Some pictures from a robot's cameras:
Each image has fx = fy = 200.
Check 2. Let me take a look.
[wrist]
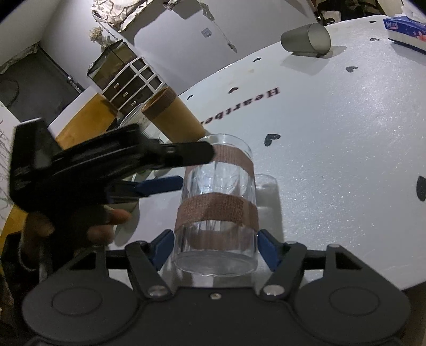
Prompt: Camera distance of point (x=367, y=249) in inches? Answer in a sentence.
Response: The estimated depth of point (x=367, y=249) from the camera is 4.7 inches.

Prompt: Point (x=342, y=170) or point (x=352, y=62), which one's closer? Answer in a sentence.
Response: Between point (x=352, y=62) and point (x=342, y=170), the one closer to the camera is point (x=342, y=170).

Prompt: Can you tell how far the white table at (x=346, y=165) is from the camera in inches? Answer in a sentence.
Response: The camera's distance to the white table at (x=346, y=165) comes out to 6.8 inches.

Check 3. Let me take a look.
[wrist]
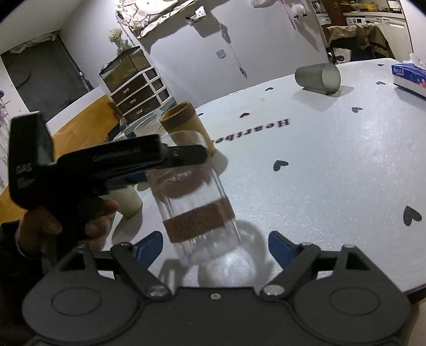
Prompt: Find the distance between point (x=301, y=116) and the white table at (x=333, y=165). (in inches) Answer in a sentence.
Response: From point (x=301, y=116) to the white table at (x=333, y=165) it is 6.6 inches.

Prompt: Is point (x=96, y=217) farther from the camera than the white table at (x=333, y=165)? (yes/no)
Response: no

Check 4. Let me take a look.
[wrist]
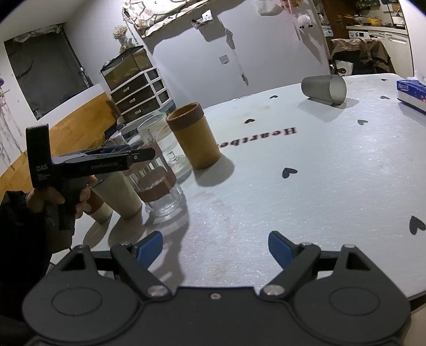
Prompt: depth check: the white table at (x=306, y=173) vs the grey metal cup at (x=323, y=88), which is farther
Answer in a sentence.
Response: Between the white table at (x=306, y=173) and the grey metal cup at (x=323, y=88), the more distant from the lens is the grey metal cup.

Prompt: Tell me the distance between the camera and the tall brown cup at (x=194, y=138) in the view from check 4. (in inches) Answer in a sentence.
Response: The tall brown cup at (x=194, y=138) in the view from check 4 is at a depth of 14.2 inches.

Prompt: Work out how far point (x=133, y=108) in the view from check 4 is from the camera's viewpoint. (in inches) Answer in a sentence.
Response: Looking through the camera, point (x=133, y=108) in the view from check 4 is about 47.1 inches away.

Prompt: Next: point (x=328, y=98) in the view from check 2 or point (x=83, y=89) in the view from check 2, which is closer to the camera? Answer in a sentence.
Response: For point (x=328, y=98) in the view from check 2 versus point (x=83, y=89) in the view from check 2, closer to the camera is point (x=328, y=98) in the view from check 2.

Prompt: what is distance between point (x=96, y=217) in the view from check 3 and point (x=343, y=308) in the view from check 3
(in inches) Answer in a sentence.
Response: The actual distance between point (x=96, y=217) in the view from check 3 and point (x=343, y=308) in the view from check 3 is close to 7.2 inches.

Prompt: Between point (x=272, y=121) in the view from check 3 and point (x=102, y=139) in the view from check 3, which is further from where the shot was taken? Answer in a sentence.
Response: Checking point (x=102, y=139) in the view from check 3 against point (x=272, y=121) in the view from check 3, the farther from the camera turns out to be point (x=102, y=139) in the view from check 3.

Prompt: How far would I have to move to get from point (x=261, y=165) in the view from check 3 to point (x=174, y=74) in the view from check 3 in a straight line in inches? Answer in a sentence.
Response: The straight-line distance between point (x=261, y=165) in the view from check 3 and point (x=174, y=74) in the view from check 3 is 48.6 inches.

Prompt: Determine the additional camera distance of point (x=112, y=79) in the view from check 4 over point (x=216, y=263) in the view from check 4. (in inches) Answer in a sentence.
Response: Subtracting the depth of point (x=216, y=263) in the view from check 4 from that of point (x=112, y=79) in the view from check 4 gives 34.8 inches.

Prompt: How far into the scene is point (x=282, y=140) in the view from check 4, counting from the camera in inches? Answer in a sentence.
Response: The camera's distance to point (x=282, y=140) in the view from check 4 comes out to 14.4 inches.

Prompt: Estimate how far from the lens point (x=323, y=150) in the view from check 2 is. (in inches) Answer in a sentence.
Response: Point (x=323, y=150) in the view from check 2 is at a depth of 7.9 inches.

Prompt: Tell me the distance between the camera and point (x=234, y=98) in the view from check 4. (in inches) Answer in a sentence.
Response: Relative to the camera, point (x=234, y=98) in the view from check 4 sits at a depth of 49.6 inches.

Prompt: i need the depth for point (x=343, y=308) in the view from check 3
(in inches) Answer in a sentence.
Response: Point (x=343, y=308) in the view from check 3 is at a depth of 1.6 inches.

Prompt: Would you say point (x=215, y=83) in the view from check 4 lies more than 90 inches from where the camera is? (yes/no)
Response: no

